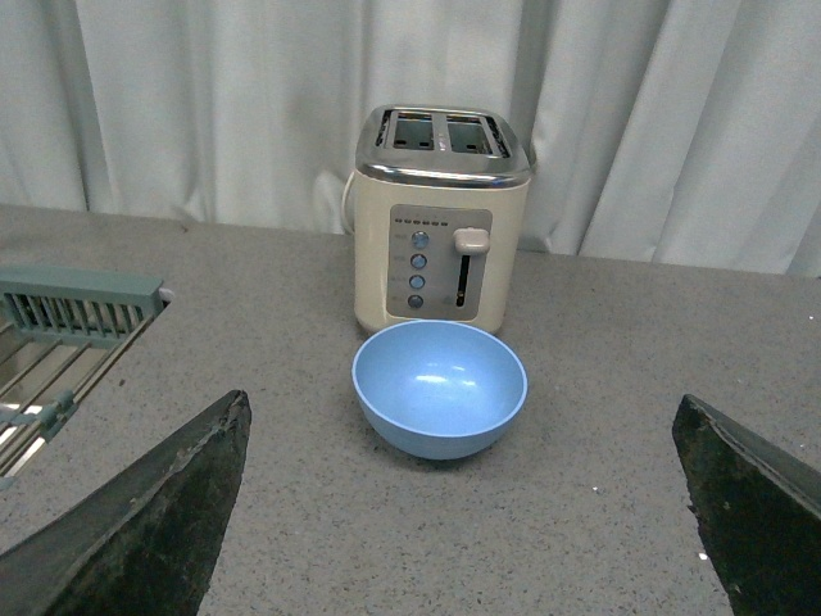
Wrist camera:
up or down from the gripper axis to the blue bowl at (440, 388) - down
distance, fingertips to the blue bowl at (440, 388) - 36.0 centimetres
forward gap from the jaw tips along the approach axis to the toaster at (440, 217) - 33.2 centimetres
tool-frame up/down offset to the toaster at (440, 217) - 7.6 centimetres down
